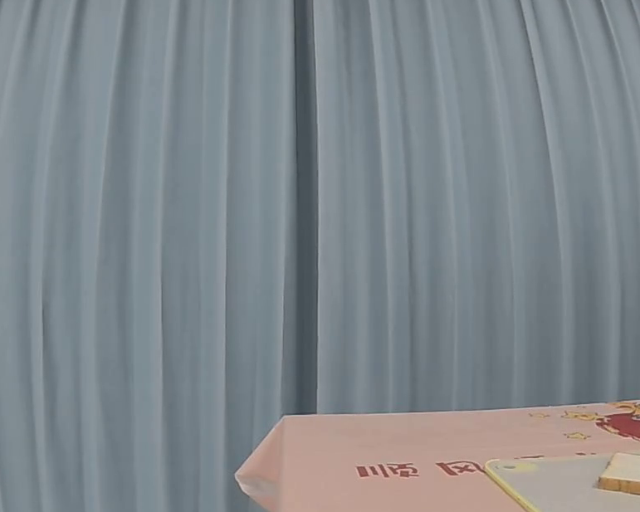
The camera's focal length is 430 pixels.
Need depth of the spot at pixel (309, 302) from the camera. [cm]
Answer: The spot at pixel (309, 302) sits about 125.3 centimetres away.
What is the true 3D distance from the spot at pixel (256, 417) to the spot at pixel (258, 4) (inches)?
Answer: About 54.1 inches, straight-line.
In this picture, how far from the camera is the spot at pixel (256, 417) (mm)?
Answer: 1180 millimetres from the camera.
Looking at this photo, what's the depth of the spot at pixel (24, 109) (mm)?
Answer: It's 1296 millimetres away.
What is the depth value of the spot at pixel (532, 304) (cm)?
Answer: About 130.4 centimetres.
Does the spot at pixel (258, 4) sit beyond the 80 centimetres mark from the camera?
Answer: yes
